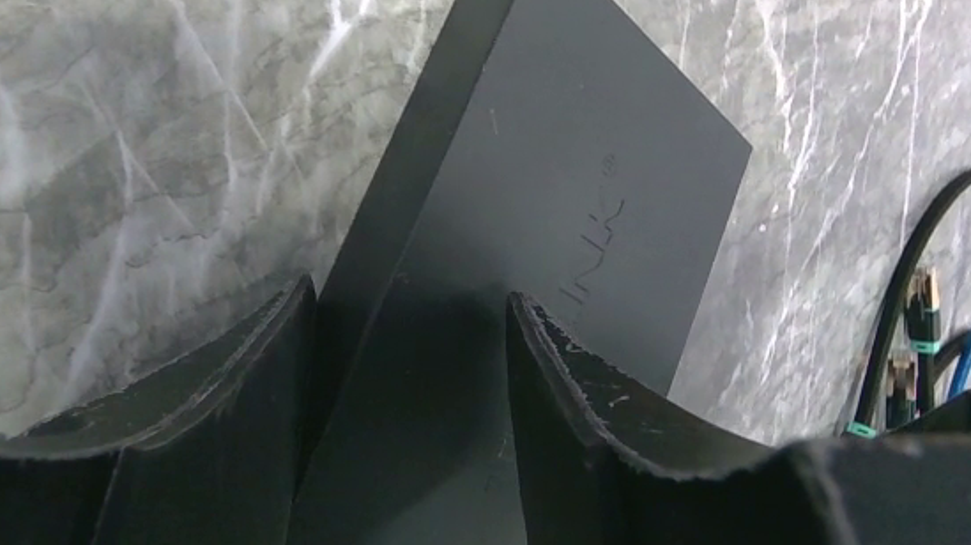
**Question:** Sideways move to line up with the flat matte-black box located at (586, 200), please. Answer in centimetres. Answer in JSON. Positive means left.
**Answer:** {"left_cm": -4.0}

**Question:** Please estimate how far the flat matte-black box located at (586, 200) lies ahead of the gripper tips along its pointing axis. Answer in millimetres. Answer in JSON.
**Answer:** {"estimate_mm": 30}

